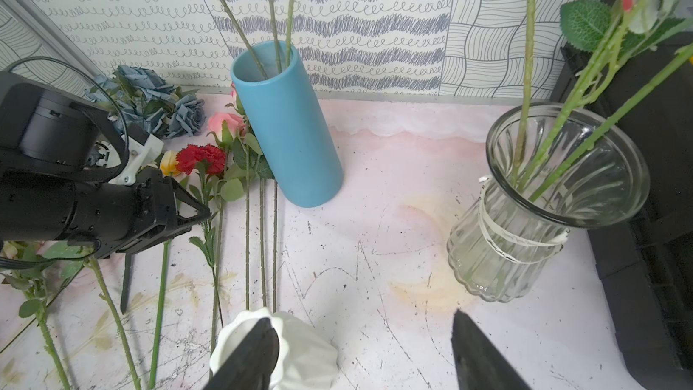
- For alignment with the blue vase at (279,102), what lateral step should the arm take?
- left by 8.3cm
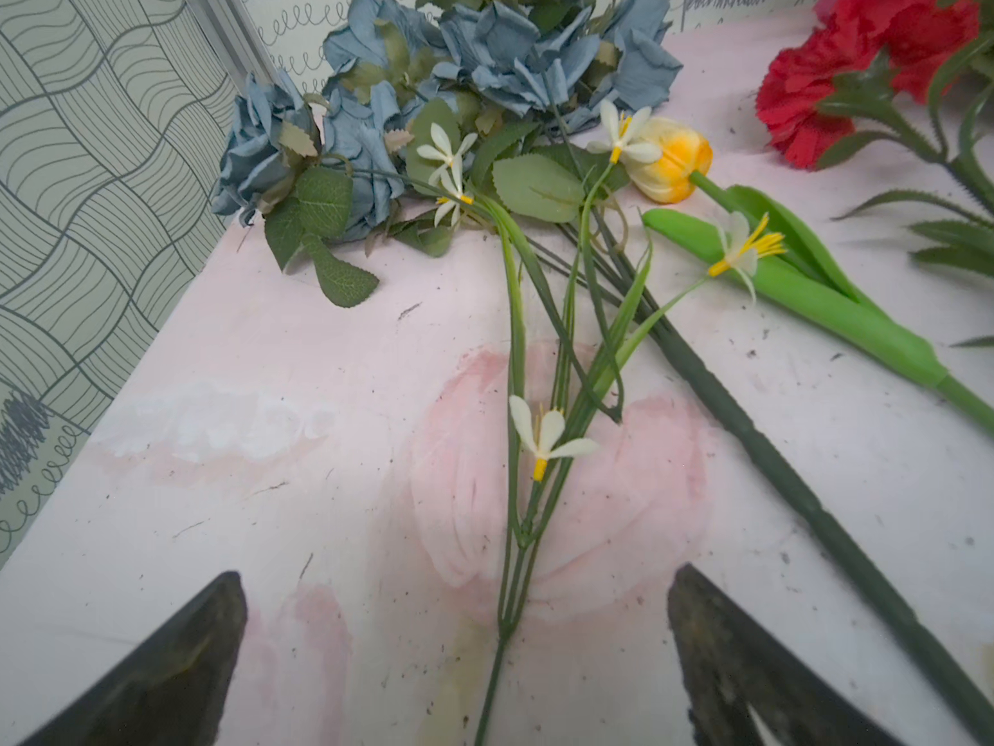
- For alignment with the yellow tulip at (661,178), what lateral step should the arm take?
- right by 9.8cm
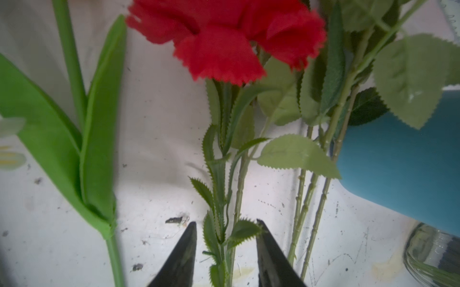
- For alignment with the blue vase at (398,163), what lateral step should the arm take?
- right by 11.9cm
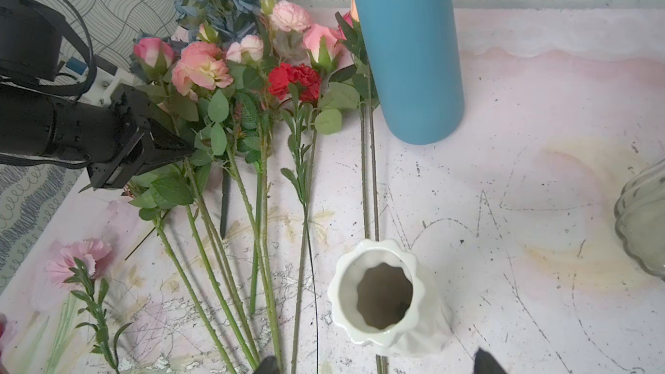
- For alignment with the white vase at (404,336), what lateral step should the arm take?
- right by 1.5cm
